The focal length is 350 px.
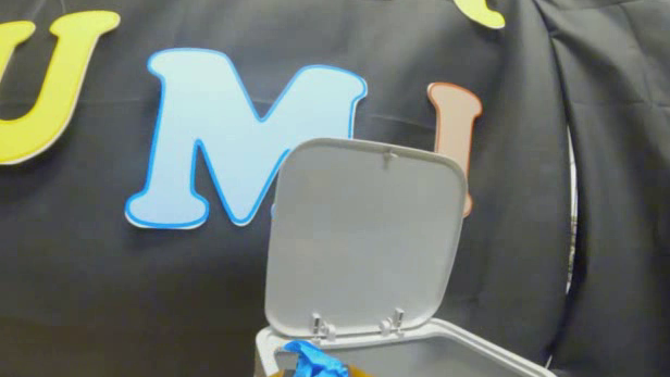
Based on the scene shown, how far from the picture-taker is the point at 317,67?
606mm

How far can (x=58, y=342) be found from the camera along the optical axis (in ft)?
1.288

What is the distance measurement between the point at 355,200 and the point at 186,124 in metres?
0.328

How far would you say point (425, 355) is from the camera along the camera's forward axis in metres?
0.349

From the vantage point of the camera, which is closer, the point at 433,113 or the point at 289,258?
the point at 289,258

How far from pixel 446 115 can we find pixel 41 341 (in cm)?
95.0

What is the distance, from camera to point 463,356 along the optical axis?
30.7cm

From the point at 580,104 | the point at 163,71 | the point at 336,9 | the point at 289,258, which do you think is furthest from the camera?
the point at 580,104

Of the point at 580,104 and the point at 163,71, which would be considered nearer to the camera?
the point at 163,71

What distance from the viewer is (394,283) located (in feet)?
1.178

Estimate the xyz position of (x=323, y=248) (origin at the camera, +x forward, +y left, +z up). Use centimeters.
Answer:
(32.9, 1.1, -6.5)

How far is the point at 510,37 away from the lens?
0.875 m

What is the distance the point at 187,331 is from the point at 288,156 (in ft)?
1.287

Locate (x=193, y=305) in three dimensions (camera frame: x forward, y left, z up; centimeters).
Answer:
(48.8, 22.4, -20.8)

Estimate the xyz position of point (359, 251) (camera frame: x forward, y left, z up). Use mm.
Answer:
(344, -25, -72)

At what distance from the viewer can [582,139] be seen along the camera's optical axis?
31.84 inches

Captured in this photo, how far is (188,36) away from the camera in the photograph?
52.6 cm

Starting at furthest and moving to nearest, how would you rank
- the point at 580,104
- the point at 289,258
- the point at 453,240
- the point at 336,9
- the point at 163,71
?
the point at 580,104 → the point at 336,9 → the point at 163,71 → the point at 453,240 → the point at 289,258

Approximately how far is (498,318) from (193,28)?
100.2cm

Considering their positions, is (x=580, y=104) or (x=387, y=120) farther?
(x=580, y=104)

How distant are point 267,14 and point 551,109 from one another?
0.807 metres

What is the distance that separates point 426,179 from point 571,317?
29.41 inches

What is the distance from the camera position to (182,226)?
49.1cm
